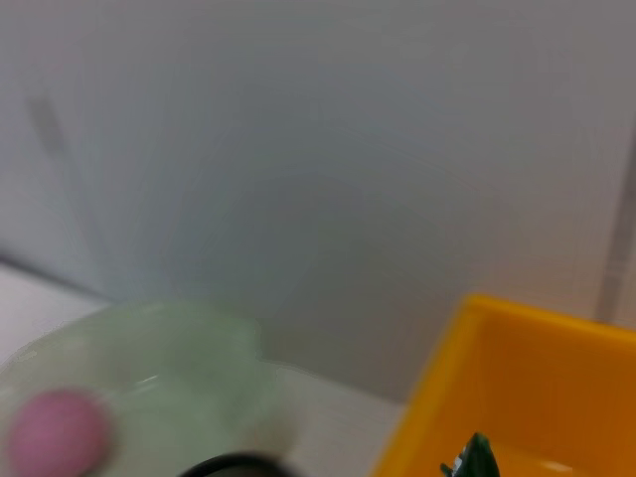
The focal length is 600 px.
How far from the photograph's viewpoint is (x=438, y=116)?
298 mm

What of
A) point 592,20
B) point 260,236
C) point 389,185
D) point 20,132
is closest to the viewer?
point 592,20

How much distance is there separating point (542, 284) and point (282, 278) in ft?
0.604

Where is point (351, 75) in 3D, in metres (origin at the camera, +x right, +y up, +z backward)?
(0.014, 0.084, -0.306)

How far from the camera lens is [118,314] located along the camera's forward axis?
47.6cm

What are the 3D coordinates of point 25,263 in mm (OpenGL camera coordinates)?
(-337, -27, -685)

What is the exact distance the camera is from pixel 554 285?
12.82 inches

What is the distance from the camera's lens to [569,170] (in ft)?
0.925

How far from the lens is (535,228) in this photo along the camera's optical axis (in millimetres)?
310

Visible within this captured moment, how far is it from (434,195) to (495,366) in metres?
0.111

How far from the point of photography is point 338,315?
428 mm

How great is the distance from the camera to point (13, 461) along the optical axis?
0.394 metres

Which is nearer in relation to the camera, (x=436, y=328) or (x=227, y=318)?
(x=436, y=328)

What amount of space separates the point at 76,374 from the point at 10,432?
0.056 m

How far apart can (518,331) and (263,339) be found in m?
0.224

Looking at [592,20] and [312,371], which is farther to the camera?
[312,371]

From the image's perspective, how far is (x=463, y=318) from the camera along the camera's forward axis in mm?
335

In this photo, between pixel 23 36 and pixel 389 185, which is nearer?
pixel 389 185

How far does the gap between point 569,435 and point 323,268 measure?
18.2 cm

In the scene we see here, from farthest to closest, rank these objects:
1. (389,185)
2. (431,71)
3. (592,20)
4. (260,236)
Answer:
(260,236) → (389,185) → (431,71) → (592,20)

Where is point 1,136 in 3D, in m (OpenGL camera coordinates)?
(-0.290, 0.093, -0.545)

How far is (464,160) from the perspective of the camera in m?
0.306

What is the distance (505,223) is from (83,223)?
15.61 inches
